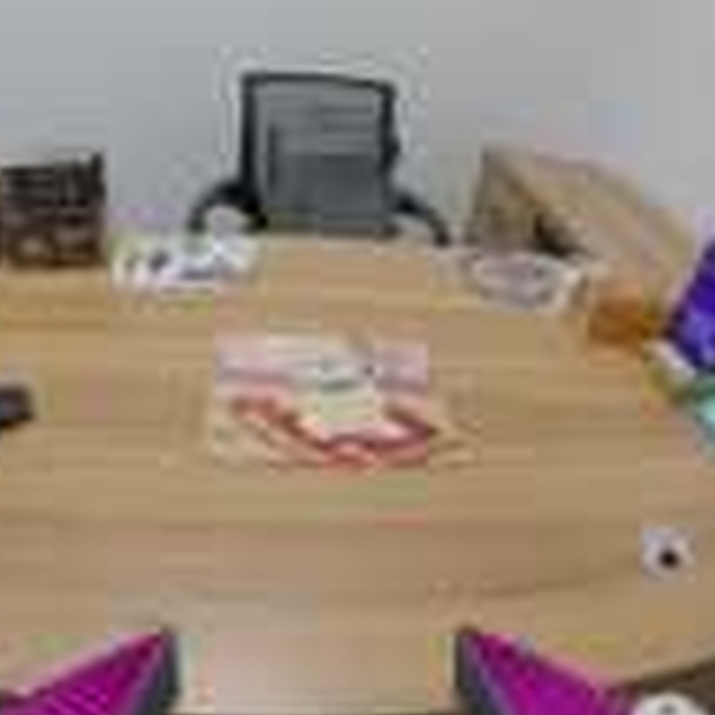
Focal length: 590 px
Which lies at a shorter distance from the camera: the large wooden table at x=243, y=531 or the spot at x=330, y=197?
The nearer one is the large wooden table at x=243, y=531.
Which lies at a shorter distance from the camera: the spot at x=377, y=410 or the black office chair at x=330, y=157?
The nearer one is the spot at x=377, y=410.
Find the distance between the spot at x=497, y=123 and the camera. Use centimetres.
Roughly 190.1 centimetres.
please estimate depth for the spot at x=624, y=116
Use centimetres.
Around 165.8 centimetres.
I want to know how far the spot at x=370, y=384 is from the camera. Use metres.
The camera is 0.660 metres from the spot at x=370, y=384.
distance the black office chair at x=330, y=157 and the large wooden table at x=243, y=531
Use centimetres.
Around 116.2 centimetres, point to point.
